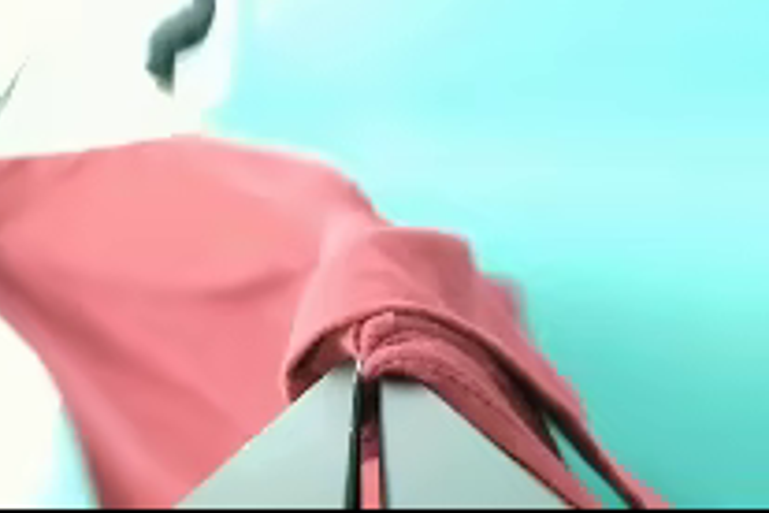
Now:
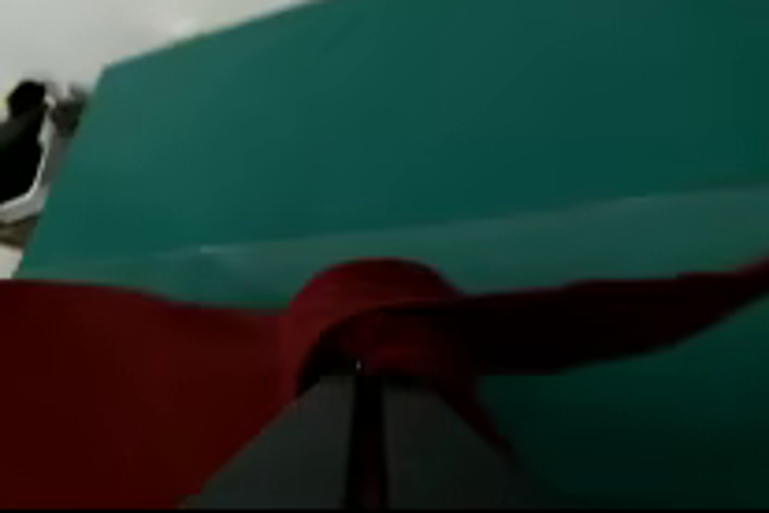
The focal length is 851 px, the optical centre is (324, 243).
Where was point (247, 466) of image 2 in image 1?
on the gripper
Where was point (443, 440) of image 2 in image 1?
on the gripper
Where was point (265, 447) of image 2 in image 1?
on the gripper
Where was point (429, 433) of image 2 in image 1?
on the gripper
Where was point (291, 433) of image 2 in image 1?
on the gripper
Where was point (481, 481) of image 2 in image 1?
on the gripper
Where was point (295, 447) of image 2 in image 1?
on the gripper
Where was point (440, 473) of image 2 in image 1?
on the gripper
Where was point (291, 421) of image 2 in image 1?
on the gripper
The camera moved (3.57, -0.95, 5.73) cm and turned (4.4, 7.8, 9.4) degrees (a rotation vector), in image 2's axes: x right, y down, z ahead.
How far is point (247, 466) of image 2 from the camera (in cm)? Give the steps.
In image 1: it moves with the camera, so can't triangulate
Depth by eye ≈ 13.9 cm
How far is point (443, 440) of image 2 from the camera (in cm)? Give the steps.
In image 1: it moves with the camera, so can't triangulate
Depth by eye ≈ 14.7 cm
